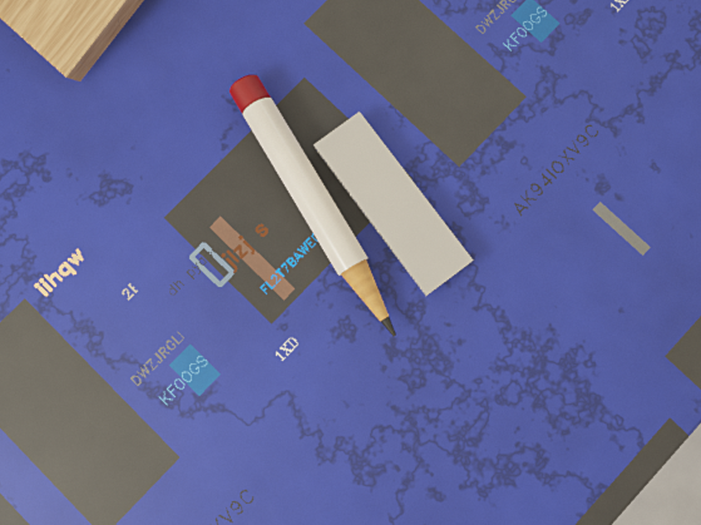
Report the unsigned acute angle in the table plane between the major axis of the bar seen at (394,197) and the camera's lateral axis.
around 54°

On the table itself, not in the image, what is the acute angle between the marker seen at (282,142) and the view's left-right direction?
around 59°

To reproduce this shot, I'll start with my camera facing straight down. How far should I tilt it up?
around 6°

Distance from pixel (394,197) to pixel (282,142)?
around 5 cm

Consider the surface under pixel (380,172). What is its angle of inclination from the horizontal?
around 0°

